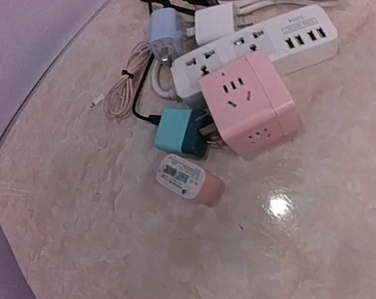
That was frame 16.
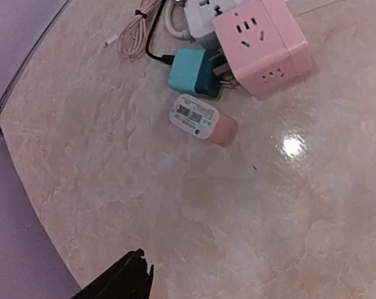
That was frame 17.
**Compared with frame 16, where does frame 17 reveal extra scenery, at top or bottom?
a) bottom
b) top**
a)

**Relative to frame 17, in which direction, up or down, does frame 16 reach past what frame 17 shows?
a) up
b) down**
a)

